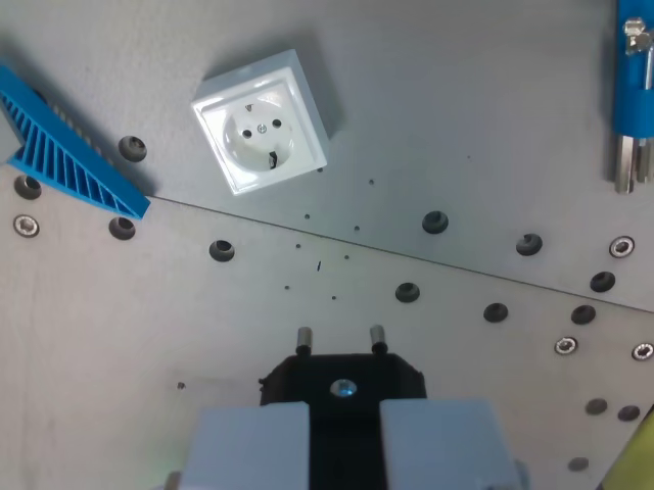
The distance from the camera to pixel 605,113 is 40.1 centimetres.
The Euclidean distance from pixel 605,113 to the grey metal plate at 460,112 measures 9.2 centimetres.
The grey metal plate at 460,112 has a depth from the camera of 39.9 centimetres.
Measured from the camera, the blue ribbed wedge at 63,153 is 38.7 centimetres away.
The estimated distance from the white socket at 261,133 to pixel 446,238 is 15.4 centimetres.
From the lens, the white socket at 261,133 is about 37.2 centimetres away.
